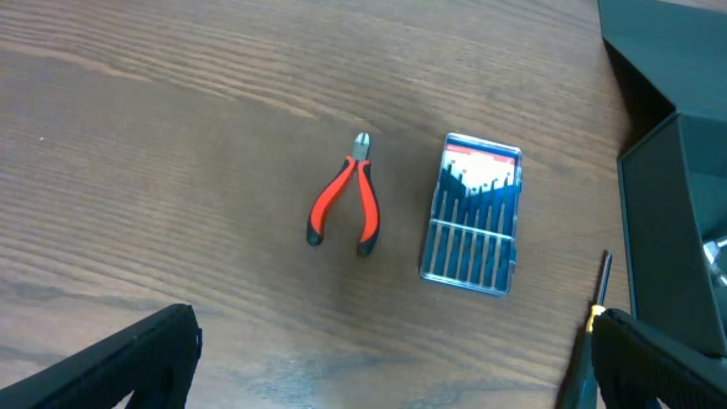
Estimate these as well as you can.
### Turn the picture upside down. Is the pliers near (357, 161) now to the left or right of the black-handled screwdriver near (576, 382)?
right

### Seen from the camera, does reaching the pliers near (357, 161) from its left put the hand between the black-handled screwdriver near (576, 382) and the pliers near (357, 161)?
no

